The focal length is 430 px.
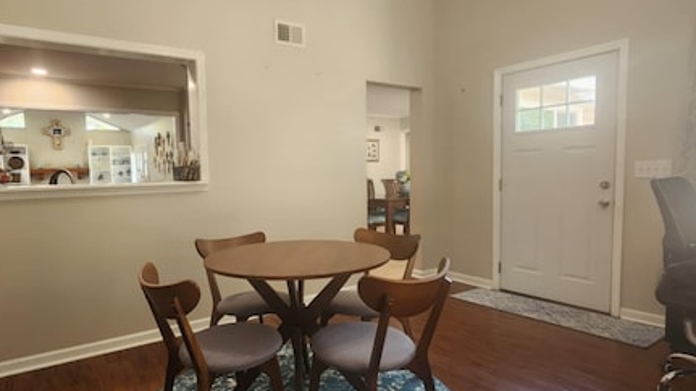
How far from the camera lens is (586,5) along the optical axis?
141 inches

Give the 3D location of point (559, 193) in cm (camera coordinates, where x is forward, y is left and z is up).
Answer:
(380, -174, 2)

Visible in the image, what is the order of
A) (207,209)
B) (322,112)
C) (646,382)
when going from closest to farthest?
(646,382) < (207,209) < (322,112)

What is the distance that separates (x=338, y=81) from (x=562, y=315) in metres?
2.64

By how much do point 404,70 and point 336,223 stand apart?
169cm

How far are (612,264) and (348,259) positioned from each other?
2.53 meters

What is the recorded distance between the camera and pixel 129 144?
5.99 meters

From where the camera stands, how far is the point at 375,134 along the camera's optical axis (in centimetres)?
923

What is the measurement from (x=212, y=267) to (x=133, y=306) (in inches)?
51.9

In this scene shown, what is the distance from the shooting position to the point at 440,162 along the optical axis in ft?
15.1

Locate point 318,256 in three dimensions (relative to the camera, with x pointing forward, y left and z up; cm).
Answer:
(212, 16, -30)

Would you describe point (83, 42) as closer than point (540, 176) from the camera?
Yes

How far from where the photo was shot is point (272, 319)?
3367mm

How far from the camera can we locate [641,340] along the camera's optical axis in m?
3.08

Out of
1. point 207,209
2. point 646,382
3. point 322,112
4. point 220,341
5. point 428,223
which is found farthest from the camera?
point 428,223

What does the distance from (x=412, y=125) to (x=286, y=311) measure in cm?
302

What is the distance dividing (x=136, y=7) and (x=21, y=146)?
12.3ft

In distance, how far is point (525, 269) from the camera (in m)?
4.05

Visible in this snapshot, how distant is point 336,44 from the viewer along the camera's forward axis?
3.77 meters

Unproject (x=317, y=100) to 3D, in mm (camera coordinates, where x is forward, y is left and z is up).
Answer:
(3658, 284, 810)

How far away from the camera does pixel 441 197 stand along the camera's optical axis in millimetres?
4638

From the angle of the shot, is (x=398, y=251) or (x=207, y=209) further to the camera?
(x=207, y=209)

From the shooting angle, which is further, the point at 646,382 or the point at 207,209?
the point at 207,209
